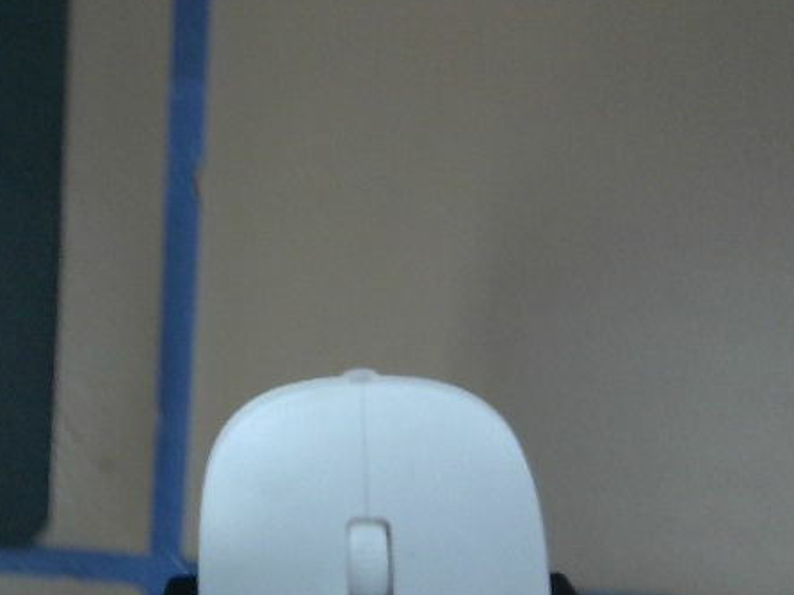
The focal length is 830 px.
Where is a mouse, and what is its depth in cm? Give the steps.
Position in the image: (374, 574)
Opposite edges: (200, 557), (545, 557)
Size in pixels = 545 - 200 = 345 px
Real size ≈ 5.8 cm
Distance from the camera = focal length · real size / size in pixels = 830 · 5.8 / 345 = 14.0 cm
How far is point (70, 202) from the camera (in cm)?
22.3
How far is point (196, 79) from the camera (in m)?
0.218
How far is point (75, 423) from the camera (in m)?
0.235
